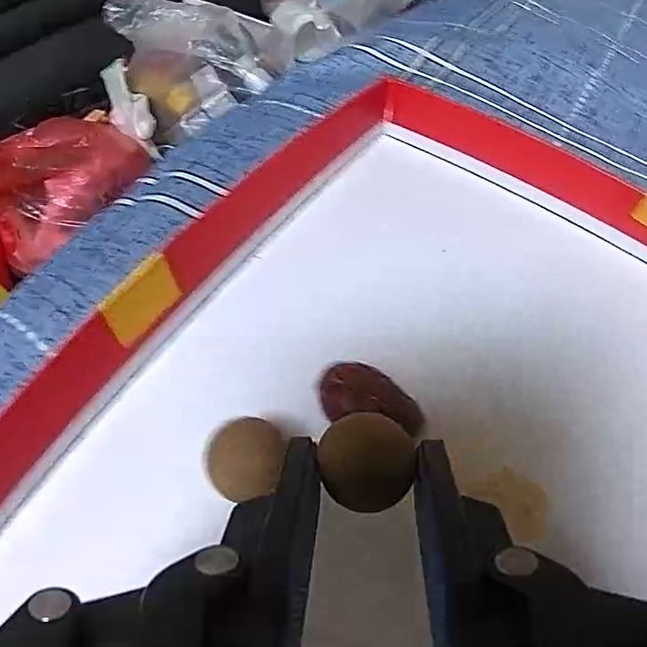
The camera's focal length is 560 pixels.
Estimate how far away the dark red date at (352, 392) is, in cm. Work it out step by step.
Actual size ≈ 2.7 cm
Edge pixels: (317, 386), (419, 405)
Size in the image = sqrt((419 - 317)^2 + (405 - 386)^2) = 104 px
Distance from the camera = focal length * actual size / size in the image = 560 * 2.7 / 104 = 14.5 cm
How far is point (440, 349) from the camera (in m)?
0.17
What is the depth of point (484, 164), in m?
0.22
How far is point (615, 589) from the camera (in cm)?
12.8
